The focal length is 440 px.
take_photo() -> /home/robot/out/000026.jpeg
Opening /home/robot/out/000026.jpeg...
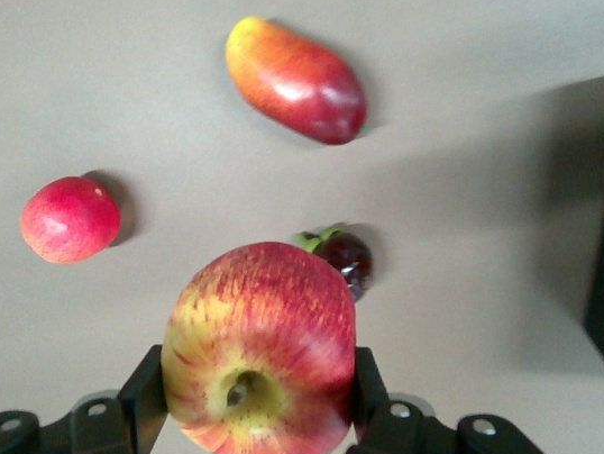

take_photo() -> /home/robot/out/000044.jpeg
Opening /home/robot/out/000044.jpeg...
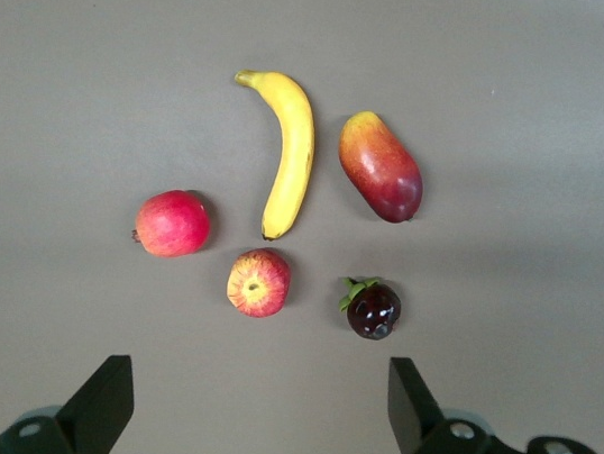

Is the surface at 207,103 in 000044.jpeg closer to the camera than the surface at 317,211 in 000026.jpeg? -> no
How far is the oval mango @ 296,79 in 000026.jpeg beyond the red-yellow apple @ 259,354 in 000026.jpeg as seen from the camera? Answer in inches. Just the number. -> 7
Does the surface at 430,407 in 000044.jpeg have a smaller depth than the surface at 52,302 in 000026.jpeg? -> yes
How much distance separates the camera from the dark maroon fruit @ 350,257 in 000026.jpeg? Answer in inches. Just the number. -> 14
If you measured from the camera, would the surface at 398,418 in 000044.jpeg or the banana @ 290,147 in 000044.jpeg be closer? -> surface at 398,418 in 000044.jpeg
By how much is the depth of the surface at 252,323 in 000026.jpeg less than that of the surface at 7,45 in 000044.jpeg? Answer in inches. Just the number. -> 15
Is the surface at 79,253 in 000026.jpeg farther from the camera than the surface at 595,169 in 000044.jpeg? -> no
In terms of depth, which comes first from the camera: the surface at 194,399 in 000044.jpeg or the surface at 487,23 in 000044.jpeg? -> surface at 487,23 in 000044.jpeg
